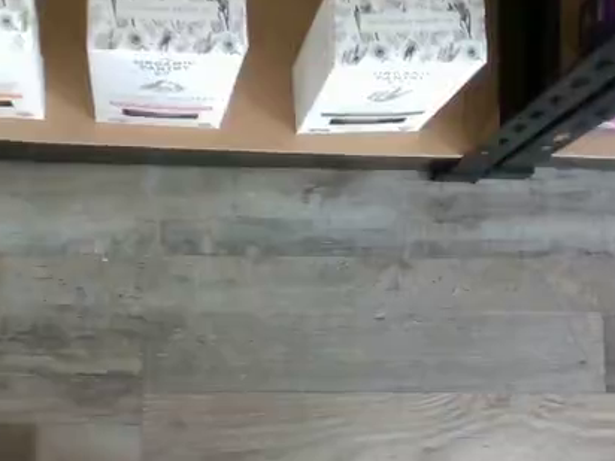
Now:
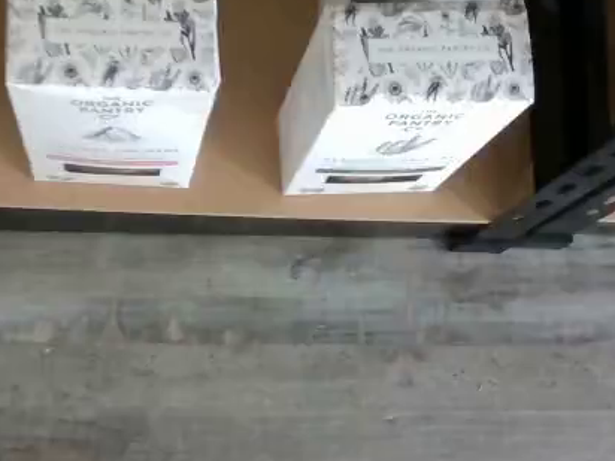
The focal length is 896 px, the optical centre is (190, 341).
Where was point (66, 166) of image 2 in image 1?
[124, 110]
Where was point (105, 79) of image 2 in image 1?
[161, 45]
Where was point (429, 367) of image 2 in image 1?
[413, 276]
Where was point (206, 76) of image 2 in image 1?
[237, 43]
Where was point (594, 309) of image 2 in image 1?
[551, 228]
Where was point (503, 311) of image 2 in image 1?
[475, 230]
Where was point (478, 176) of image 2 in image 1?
[457, 117]
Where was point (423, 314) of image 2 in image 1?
[409, 232]
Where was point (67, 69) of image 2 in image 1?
[133, 37]
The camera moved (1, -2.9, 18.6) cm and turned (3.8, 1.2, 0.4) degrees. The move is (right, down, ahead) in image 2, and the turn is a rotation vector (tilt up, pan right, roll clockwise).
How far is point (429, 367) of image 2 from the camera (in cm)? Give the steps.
Match in image 1: (413, 276)
Lens distortion: small
Corrected for the turn = (413, 276) rotated by (-3.8, -1.2, -0.4) degrees = (392, 334)
Parallax in x = 392 - 429 = -37 px
Pixels from centre = 392 - 190 = 202 px
Depth = (focal length * move right - pixels from centre * move ahead) / parallax = (896 * 1 - 202 * 18.6) / (-37) = (896 - 3757.2) / (-37) = -2861.2 / (-37) = 77.3 cm
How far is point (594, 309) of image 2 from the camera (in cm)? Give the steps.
Match in image 1: (551, 228)
Lens distortion: small
Corrected for the turn = (551, 228) rotated by (-3.8, -1.2, -0.4) degrees = (527, 286)
Parallax in x = 527 - 594 = -67 px
Pixels from centre = 527 - 190 = 337 px
Depth = (focal length * move right - pixels from centre * move ahead) / parallax = (896 * 1 - 337 * 18.6) / (-67) = (896 - 6268.2) / (-67) = -5372.2 / (-67) = 80.2 cm
